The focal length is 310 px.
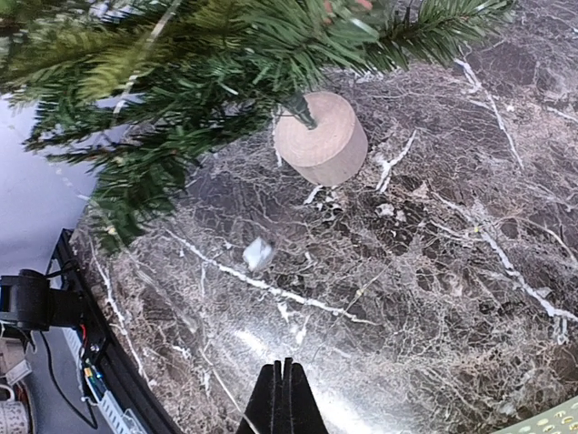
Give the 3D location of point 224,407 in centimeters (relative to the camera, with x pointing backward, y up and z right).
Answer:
(-27.7, -19.7, -6.5)

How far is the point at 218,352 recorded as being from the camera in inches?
11.77

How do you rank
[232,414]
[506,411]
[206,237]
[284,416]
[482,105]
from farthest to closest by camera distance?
[206,237]
[232,414]
[482,105]
[506,411]
[284,416]

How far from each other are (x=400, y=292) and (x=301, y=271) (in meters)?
0.093

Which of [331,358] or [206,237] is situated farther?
[206,237]

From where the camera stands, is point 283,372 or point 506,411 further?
point 506,411

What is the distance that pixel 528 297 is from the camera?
0.190 m

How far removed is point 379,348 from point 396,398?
4.5cm

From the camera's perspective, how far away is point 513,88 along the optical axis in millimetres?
233

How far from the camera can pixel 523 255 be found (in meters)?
0.200

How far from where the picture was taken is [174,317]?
1.108 ft

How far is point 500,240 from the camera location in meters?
0.212

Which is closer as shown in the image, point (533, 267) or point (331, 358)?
point (533, 267)

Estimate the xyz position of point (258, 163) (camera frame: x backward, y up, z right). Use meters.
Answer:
(-0.343, 0.060, -0.034)

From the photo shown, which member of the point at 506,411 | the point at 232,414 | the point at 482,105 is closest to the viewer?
the point at 506,411

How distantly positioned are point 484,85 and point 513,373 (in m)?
0.260

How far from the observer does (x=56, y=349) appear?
452 mm

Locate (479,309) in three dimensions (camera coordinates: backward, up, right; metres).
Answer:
(-0.206, -0.072, 0.150)

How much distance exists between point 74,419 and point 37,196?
1.419ft

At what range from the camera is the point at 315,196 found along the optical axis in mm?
299

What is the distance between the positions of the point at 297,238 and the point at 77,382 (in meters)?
0.467

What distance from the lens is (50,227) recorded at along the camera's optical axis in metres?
0.522

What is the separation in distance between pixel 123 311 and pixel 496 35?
588 mm
